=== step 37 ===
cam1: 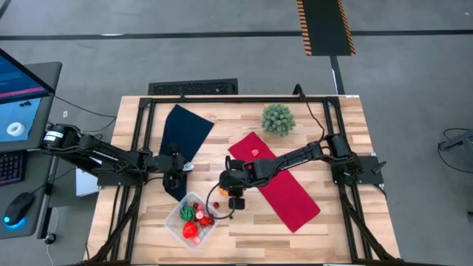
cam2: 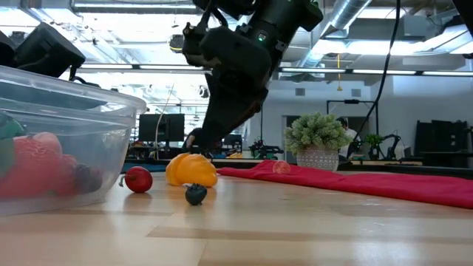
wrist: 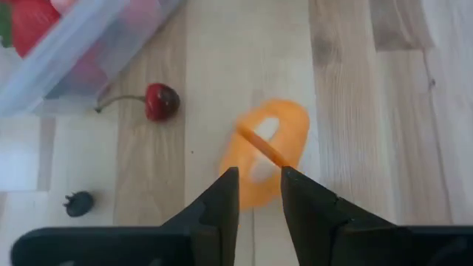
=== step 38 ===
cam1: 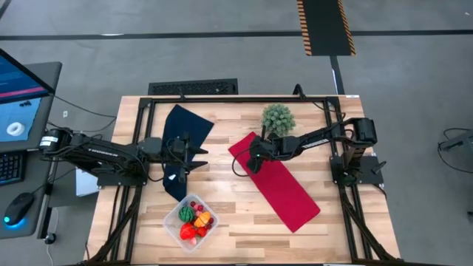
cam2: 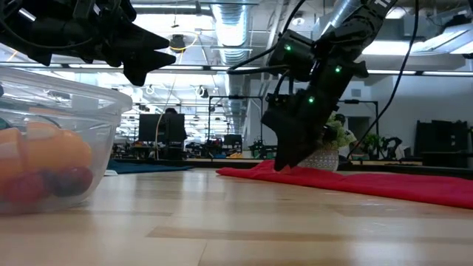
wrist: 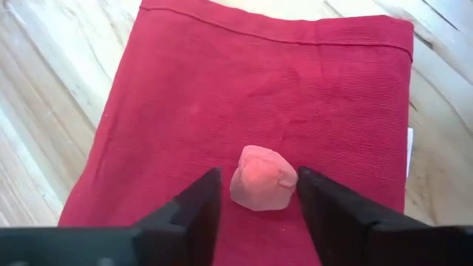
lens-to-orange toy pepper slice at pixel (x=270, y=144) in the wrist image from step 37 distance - 0.12 meters
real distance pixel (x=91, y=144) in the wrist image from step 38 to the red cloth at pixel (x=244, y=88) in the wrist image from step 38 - 0.08 meters
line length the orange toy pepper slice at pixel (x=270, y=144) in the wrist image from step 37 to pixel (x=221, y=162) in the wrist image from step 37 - 0.04 meters
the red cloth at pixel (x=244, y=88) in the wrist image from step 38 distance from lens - 0.12 meters
